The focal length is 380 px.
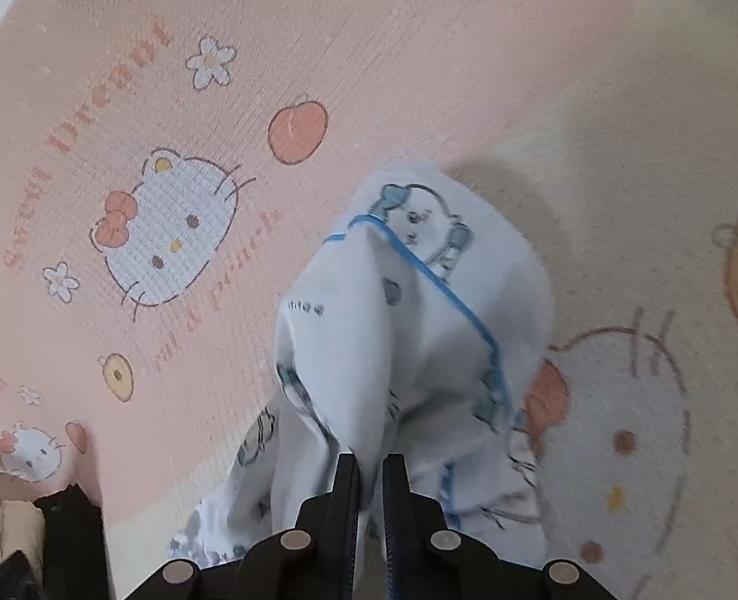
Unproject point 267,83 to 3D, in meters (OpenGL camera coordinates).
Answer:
(-0.105, 0.232, -0.345)

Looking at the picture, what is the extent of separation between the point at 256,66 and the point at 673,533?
47.9 cm

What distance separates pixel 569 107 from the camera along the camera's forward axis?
18.8 centimetres

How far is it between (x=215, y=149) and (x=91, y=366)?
30.5 centimetres

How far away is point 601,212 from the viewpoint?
0.154 meters

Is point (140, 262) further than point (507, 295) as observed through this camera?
Yes

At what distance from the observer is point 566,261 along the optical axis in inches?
6.33

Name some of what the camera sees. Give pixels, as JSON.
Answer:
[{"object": "pink cat-print bedsheet", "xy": [436, 78]}]

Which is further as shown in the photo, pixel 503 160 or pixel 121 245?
pixel 121 245

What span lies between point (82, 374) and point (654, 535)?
56.7 centimetres

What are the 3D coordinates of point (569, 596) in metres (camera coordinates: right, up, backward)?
(0.037, -0.052, -0.045)

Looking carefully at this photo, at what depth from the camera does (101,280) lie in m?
0.370

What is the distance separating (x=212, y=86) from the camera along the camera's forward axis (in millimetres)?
340

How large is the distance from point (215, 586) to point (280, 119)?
38.9cm

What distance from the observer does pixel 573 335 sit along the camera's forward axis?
0.482ft

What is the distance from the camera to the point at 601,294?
0.144m

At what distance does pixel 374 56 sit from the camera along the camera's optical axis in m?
0.320

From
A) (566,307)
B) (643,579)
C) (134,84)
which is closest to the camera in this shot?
(643,579)
